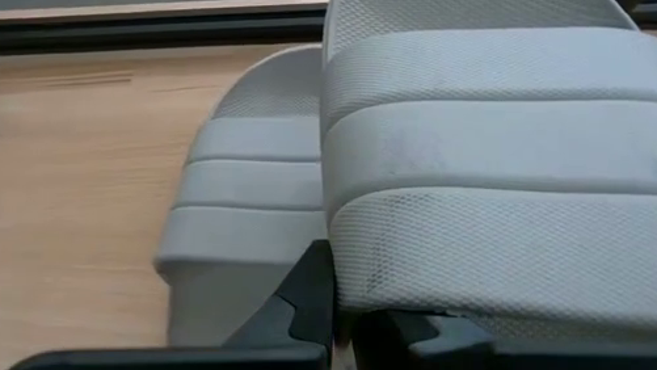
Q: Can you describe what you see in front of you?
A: I see a pair of pale grey slides with ridged, partly textured straps, one close to me on the right and the other behind it to the left. Beneath them is a light wood-grain surface, with a dark strip running along the top of the view. The black fingers of my gripper are at the bottom, at the edge of the nearer slide.
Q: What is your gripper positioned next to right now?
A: My gripper is right up against a pale grey slide sandal.
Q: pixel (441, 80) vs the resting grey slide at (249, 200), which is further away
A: The resting grey slide at (249, 200)
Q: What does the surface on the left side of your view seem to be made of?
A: It seems to be light-coloured wood or a wood-look material with visible grain.
